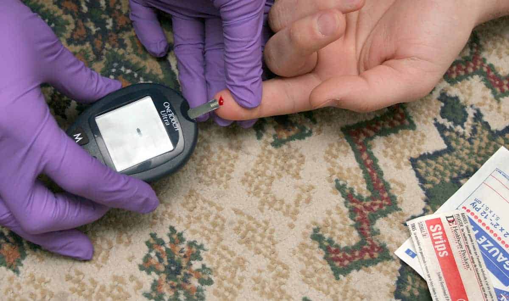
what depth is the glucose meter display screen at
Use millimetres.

405

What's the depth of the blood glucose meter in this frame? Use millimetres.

406

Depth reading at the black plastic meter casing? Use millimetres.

410

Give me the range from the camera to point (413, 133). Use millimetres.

451

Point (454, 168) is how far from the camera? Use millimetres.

446

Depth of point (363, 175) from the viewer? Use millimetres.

443

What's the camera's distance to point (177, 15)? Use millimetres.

440

